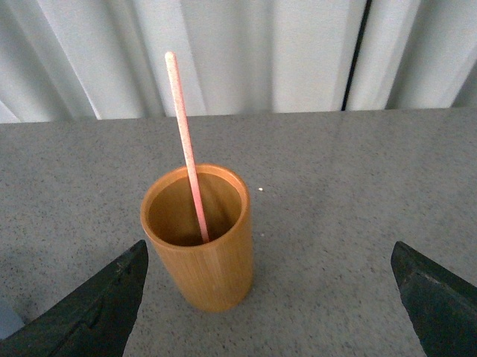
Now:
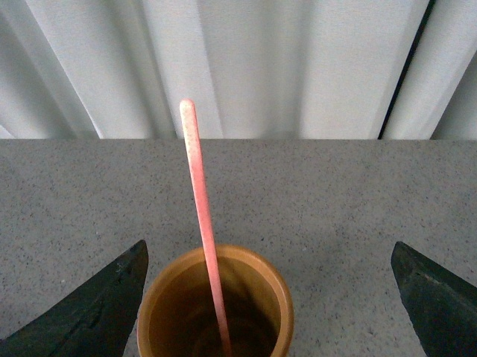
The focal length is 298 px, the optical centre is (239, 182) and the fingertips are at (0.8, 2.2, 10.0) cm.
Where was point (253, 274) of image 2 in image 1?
[224, 186]
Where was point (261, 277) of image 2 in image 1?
[231, 186]
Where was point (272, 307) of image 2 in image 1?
[239, 213]
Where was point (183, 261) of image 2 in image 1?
[171, 176]
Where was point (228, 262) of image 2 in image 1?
[205, 178]
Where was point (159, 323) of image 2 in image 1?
[153, 228]
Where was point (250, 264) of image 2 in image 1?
[221, 176]
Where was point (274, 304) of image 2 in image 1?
[241, 209]
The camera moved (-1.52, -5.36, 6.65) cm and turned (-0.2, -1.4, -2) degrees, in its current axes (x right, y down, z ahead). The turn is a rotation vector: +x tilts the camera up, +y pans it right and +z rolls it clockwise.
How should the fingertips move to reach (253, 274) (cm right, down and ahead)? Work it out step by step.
In image 1: (224, 186)
Lens distortion: small
Without the rotation = (224, 186) rotated by (0.2, 1.4, 2) degrees = (231, 185)
Shift in y = 185 - 274 = -89 px
Pixels from centre = 185 - 182 = 3 px
Depth = (focal length · move down - pixels from centre · move ahead) / shift = (298 · (-5.36) - 3 · 6.65) / (-89) = (-1597.28 - 19.95) / (-89) = -1617.23 / (-89) = 18.2 cm
Right of the camera = (x - centre x) · depth / focal length = (253 - 239) · 18.2 / 298 = 0.9 cm
Down from the camera = (y - centre y) · depth / focal length = (274 - 182) · 18.2 / 298 = 5.6 cm
Offset = (right, down, depth) - fingertips = (0.9, 5.6, 18.2) - (0.8, 2.2, 10.0) = (0.1, 3.4, 8.2) cm
Between the fingers? no
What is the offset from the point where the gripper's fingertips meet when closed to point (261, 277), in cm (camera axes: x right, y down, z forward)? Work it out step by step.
In image 1: (231, 186)
Lens distortion: small
Without the rotation = (231, 186) rotated by (0.2, 1.4, 2) degrees = (238, 185)
Shift in y = 185 - 277 = -92 px
Pixels from centre = 185 - 182 = 3 px
Depth = (focal length · move down - pixels from centre · move ahead) / shift = (298 · (-5.36) - 3 · 6.65) / (-92) = (-1597.28 - 19.95) / (-92) = -1617.23 / (-92) = 17.6 cm
Right of the camera = (x - centre x) · depth / focal length = (261 - 239) · 17.6 / 298 = 1.3 cm
Down from the camera = (y - centre y) · depth / focal length = (277 - 182) · 17.6 / 298 = 5.6 cm
Offset = (right, down, depth) - fingertips = (1.3, 5.6, 17.6) - (0.8, 2.2, 10.0) = (0.5, 3.4, 7.6) cm
Between the fingers? no
